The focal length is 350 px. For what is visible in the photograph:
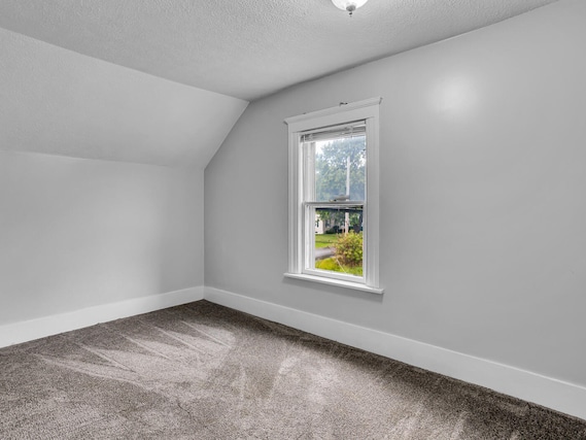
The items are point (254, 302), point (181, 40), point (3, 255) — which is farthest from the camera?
point (254, 302)

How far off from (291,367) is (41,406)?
1.63 m

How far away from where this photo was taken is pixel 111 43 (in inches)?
99.3

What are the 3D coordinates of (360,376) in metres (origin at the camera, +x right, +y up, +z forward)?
(0.49, -1.13, 2.51)

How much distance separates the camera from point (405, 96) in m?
2.74

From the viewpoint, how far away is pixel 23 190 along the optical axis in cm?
314

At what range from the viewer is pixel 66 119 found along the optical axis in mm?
3100

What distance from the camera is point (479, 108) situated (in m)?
2.41

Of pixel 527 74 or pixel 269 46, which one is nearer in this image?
pixel 527 74

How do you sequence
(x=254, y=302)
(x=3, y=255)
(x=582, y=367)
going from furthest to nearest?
(x=254, y=302)
(x=3, y=255)
(x=582, y=367)

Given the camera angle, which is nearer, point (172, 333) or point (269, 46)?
point (269, 46)

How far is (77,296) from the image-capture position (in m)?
3.51

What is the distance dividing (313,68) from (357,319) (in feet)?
7.33

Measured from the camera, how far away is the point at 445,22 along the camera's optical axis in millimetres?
2311

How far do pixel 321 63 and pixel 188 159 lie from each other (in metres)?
2.12

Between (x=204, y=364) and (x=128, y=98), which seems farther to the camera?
(x=128, y=98)

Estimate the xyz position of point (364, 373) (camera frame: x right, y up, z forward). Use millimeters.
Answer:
(521, -1128, 2556)

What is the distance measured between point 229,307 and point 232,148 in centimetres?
192

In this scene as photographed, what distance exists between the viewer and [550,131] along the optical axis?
2143mm

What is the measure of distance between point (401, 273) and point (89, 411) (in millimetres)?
2324

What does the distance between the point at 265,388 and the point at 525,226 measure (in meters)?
2.01

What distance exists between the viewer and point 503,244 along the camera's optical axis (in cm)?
232

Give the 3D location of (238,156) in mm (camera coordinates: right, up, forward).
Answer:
(-651, 760, 4121)
